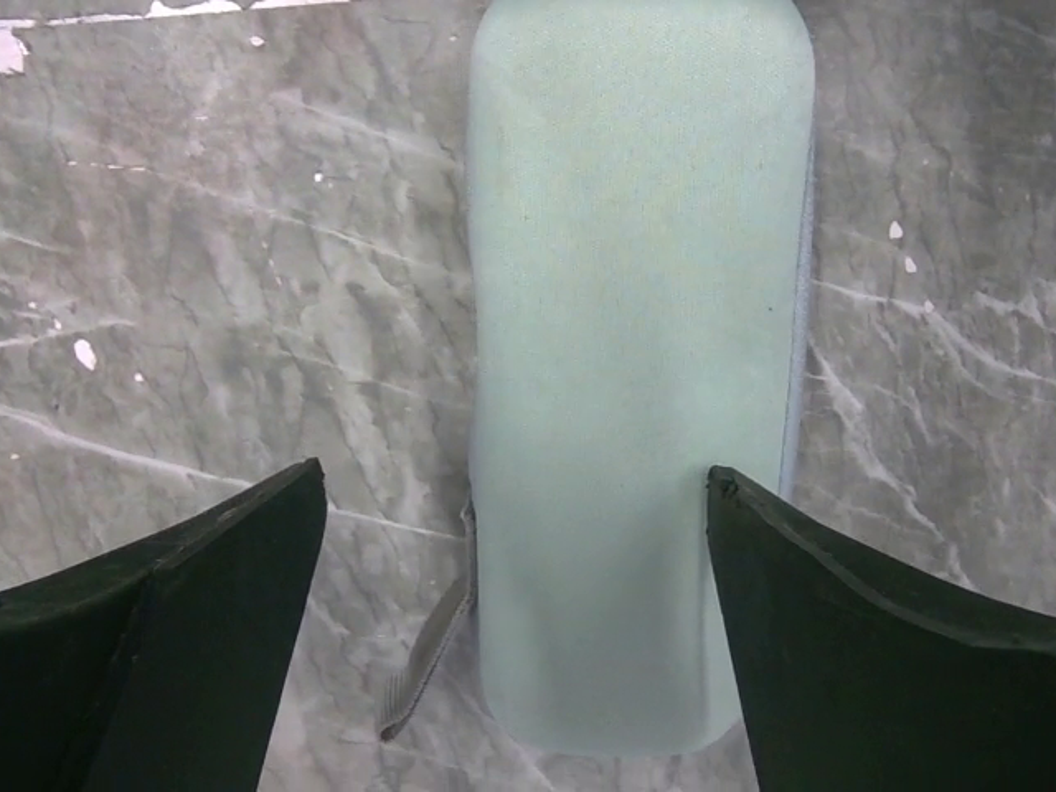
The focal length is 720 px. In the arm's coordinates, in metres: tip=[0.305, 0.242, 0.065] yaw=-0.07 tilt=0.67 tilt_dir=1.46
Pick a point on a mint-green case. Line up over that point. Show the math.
Mint-green case: at (641, 98)
Spot straight below the gripper: (511, 476)
Gap right in the image: about 0.025 m
Gap up in the image: about 0.075 m
Image right, in the arm's axes = (cos(yaw), sin(yaw)) = (cos(-0.07), sin(-0.07)) = (0.998, -0.070)
Image up, in the arm's axes = (-sin(yaw), cos(yaw)) = (0.070, 0.998)
Move = gap right * image right + gap up * image up = 0.025 * (0.998, -0.070) + 0.075 * (0.070, 0.998) = (0.030, 0.073) m
New position = tip + move = (0.305, 0.242) + (0.030, 0.073) = (0.335, 0.315) m
Length of the move = sqrt(0.030^2 + 0.073^2) = 0.079 m
Lined up to begin with (within 0.02 m)? 0.079 >= 0.02, so no
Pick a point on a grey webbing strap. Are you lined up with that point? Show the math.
Grey webbing strap: at (406, 685)
Spot straight below the gripper: (511, 476)
Gap right in the image: about -0.033 m
Gap up in the image: about -0.087 m
Image right, in the arm's axes = (cos(yaw), sin(yaw)) = (cos(-0.07), sin(-0.07)) = (0.998, -0.070)
Image up, in the arm's axes = (-sin(yaw), cos(yaw)) = (0.070, 0.998)
Move = gap right * image right + gap up * image up = -0.033 * (0.998, -0.070) + (-0.087) * (0.070, 0.998) = (-0.039, -0.085) m
New position = tip + move = (0.305, 0.242) + (-0.039, -0.085) = (0.266, 0.157) m
Length of the move = sqrt((-0.039)^2 + (-0.085)^2) = 0.094 m
Lined up (within 0.02 m)? 0.094 >= 0.02, so no
